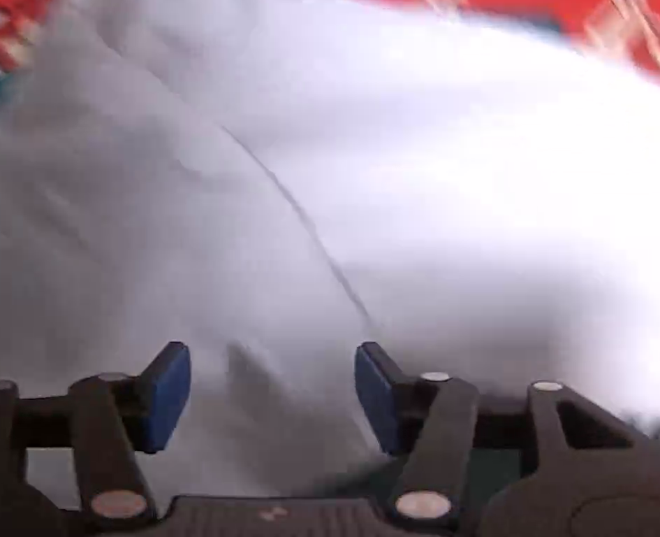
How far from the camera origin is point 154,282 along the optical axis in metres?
0.263

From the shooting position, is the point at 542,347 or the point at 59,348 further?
the point at 59,348

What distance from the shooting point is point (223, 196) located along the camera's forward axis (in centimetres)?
26.4

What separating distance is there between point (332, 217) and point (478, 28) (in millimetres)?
136

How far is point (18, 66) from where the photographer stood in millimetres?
324

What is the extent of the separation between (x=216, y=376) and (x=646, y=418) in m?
0.223

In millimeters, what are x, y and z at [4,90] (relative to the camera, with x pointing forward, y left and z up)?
(322, 249, 135)

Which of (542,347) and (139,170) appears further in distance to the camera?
(139,170)

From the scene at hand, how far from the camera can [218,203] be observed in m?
0.264

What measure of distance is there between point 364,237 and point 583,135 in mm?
128

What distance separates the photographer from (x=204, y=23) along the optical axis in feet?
0.931

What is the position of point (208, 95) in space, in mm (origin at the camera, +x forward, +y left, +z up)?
(276, 68, 98)

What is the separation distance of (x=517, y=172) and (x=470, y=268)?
0.054m

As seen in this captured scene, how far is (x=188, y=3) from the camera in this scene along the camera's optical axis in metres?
0.288

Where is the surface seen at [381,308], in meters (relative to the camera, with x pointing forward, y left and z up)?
(0.246, -0.025, -0.019)

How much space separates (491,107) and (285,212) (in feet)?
0.396

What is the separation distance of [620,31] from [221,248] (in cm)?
26.1

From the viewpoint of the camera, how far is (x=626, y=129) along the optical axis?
23.6cm

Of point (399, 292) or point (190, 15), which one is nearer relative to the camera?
point (399, 292)

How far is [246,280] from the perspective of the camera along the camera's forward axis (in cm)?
25.6

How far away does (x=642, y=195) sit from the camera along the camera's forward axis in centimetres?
23.2
